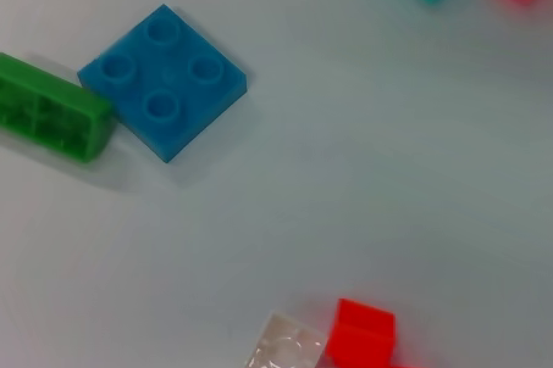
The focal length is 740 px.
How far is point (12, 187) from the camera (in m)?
0.19
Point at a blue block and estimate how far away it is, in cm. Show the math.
Position in the image: (169, 83)
Edge pixels: (122, 39), (209, 123)
Size in the image = sqrt((209 - 122)^2 + (123 - 39)^2) = 121 px
Real size: about 3.1 cm
Distance = focal length * real size / size in the image = 740 * 3.1 / 121 = 19.0 cm
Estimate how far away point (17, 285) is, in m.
0.18
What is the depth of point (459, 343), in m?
0.19
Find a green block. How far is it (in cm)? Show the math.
Position in the image: (27, 101)
Edge pixels: (29, 138), (56, 77)
Size in the image = sqrt((56 - 29)^2 + (138 - 77)^2) = 67 px
Real size: about 1.7 cm
Distance = focal length * real size / size in the image = 740 * 1.7 / 67 = 18.8 cm
